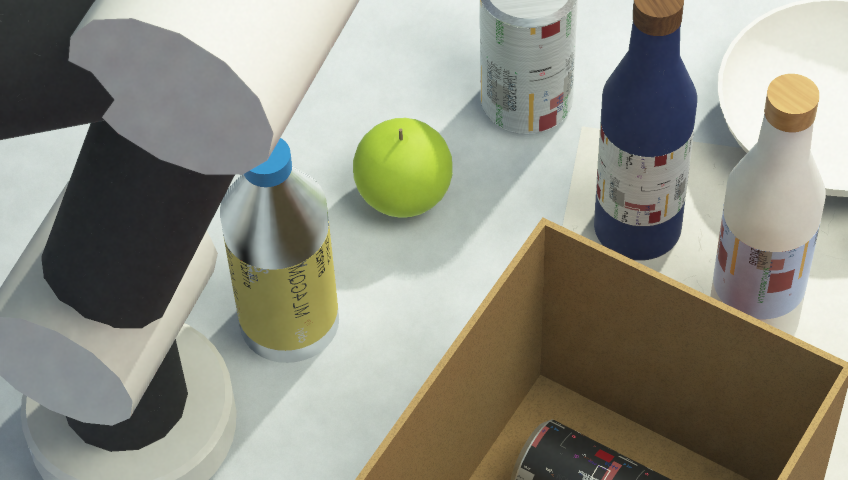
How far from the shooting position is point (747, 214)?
1287 mm

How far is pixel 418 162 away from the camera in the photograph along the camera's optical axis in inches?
56.03

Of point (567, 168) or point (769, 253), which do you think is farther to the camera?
point (567, 168)

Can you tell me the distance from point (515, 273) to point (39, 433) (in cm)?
32.5

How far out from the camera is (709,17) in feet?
5.137

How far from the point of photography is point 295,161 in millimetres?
1500

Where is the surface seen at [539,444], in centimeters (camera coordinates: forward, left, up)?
(129.8, -7.0, -12.4)

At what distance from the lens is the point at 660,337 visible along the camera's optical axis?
50.16 inches

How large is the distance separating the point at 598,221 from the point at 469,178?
103 millimetres

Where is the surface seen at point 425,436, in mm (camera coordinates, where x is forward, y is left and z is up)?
(1224, -1, -113)

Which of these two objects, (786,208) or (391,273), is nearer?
(786,208)

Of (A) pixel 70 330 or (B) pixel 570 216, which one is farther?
(B) pixel 570 216

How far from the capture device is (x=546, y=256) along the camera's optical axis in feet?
4.191

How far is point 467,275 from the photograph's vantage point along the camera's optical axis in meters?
1.440

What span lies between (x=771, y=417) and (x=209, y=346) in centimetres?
36.1

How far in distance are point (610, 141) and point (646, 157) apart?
2.6 centimetres

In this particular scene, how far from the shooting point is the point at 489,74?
1.471 meters
